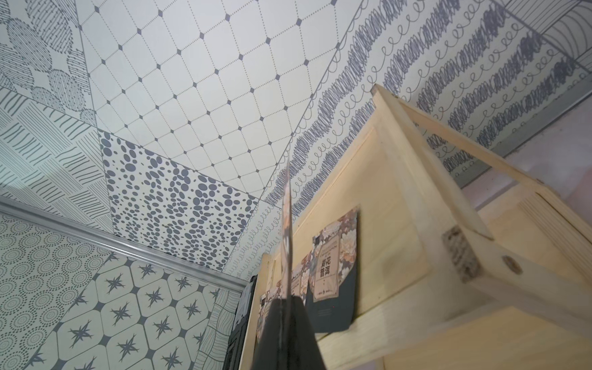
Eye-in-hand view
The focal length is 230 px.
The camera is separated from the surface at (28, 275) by 529 millimetres.
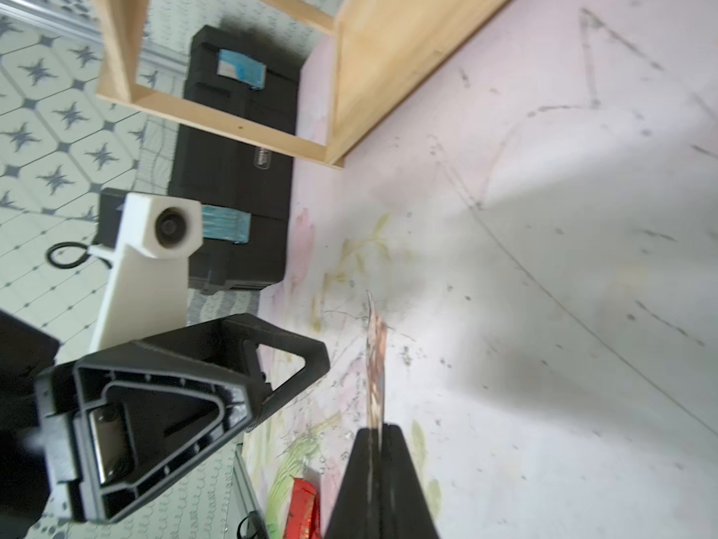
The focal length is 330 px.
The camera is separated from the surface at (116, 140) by 652 millimetres.
